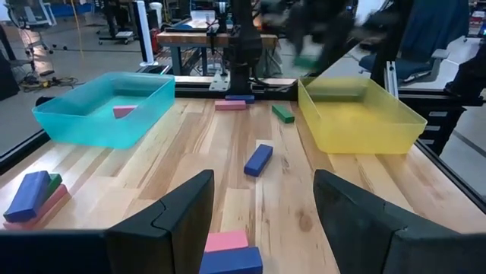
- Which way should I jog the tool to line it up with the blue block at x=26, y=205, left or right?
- left
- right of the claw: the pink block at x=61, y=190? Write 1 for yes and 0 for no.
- 0
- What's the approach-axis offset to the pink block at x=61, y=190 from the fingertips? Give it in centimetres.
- ~20.5 centimetres
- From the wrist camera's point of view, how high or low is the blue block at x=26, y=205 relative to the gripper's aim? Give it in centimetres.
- down 11.2 centimetres
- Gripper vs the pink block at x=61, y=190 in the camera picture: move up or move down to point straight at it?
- down
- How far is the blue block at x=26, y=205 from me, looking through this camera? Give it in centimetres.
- ~28.1 centimetres
